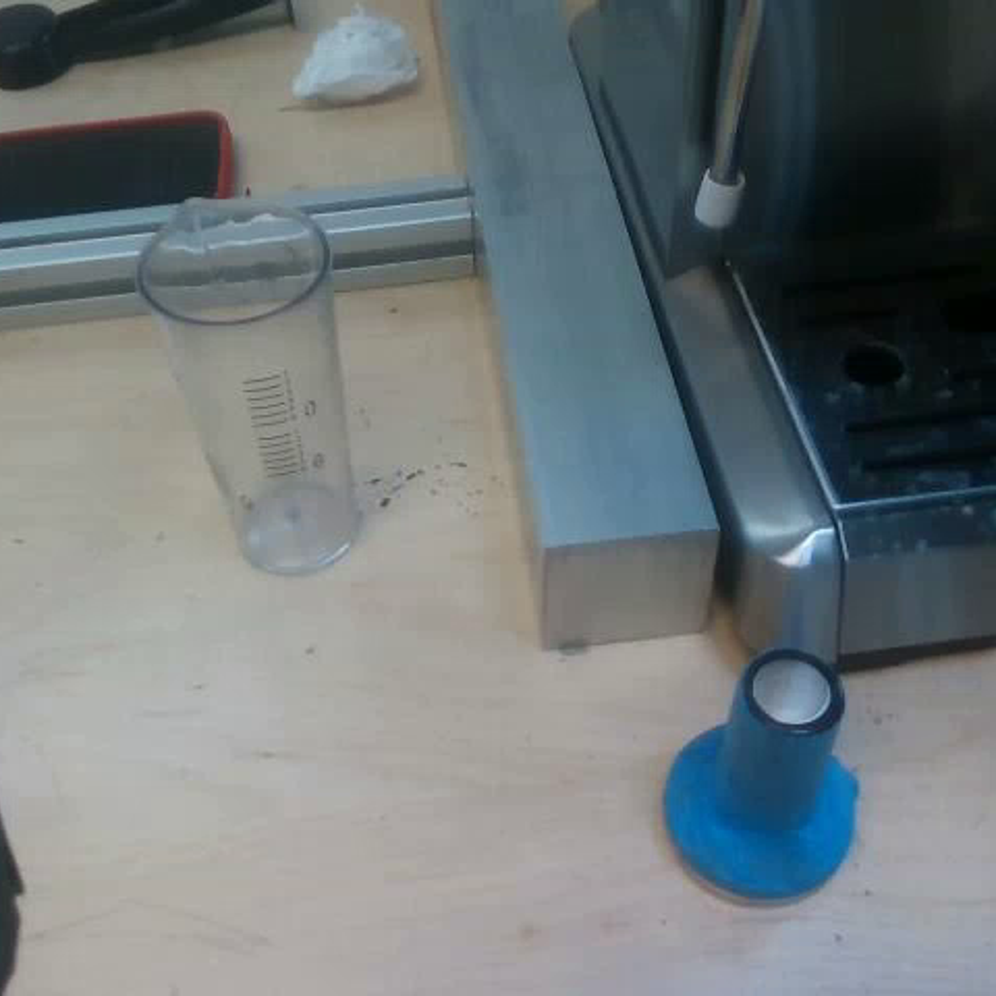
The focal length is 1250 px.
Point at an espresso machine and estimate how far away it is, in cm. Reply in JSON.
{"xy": [918, 395], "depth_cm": 37.4}
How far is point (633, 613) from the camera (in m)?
0.38
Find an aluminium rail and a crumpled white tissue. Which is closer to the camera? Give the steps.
Aluminium rail: pixel (36, 260), depth ≈ 48.3 cm
Crumpled white tissue: pixel (351, 59), depth ≈ 58.0 cm
Depths: 48.3 < 58.0
Closer to the camera: aluminium rail
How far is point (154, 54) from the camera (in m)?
0.63
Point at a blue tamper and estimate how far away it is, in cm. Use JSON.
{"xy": [766, 779], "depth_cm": 30.5}
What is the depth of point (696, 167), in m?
0.39
